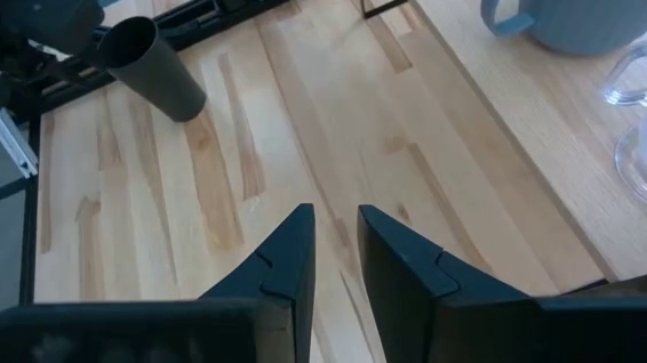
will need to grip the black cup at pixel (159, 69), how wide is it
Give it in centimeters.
7.0
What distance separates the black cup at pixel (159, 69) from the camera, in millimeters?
424
